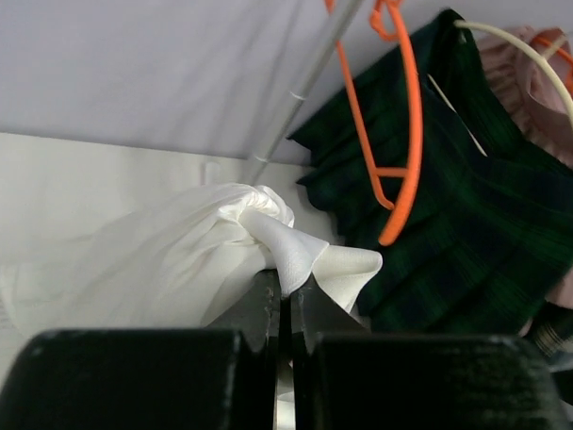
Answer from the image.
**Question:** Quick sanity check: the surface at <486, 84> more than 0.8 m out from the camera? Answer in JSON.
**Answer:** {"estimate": false}

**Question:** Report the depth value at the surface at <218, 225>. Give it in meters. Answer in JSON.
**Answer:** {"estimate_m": 0.145}

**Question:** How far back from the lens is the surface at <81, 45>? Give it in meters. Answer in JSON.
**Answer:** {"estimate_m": 0.575}

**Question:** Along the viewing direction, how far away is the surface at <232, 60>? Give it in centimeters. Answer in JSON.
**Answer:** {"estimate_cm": 63.6}

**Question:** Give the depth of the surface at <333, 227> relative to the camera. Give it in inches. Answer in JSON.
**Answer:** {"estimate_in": 31.5}

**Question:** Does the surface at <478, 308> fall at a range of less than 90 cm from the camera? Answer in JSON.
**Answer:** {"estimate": true}

